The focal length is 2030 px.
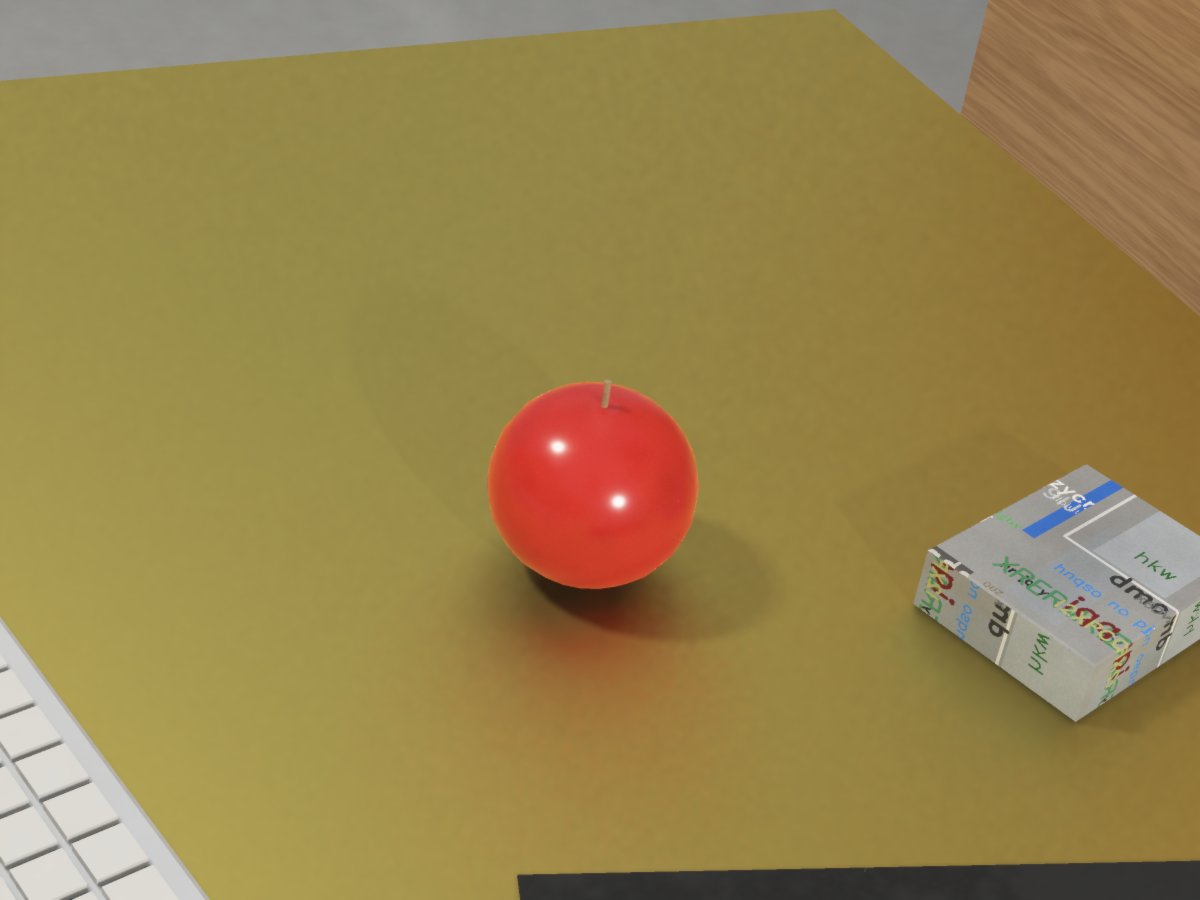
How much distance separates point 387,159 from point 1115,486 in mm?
389

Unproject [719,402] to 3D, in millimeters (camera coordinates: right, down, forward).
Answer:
(49, -20, 837)

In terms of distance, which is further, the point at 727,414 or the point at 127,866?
the point at 727,414

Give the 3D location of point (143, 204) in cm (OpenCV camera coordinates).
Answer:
(-20.5, -11.0, 91.0)

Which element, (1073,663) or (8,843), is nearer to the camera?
(8,843)

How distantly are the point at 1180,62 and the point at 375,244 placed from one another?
472 millimetres

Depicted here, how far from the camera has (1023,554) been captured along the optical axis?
2.403 ft

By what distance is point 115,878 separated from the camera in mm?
579

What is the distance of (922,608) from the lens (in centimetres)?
74.1

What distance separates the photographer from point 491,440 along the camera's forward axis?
79.6cm

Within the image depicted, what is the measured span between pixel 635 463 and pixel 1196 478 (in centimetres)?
27.4

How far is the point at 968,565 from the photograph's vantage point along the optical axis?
0.723 metres

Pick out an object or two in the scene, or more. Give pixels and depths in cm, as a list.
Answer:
- box (1070, 589): 71.9 cm

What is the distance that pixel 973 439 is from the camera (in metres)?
0.837

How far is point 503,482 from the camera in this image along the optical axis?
0.702m

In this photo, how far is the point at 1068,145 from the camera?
119.5 centimetres

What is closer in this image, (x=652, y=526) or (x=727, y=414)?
(x=652, y=526)

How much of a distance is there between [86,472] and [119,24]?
2.307 metres
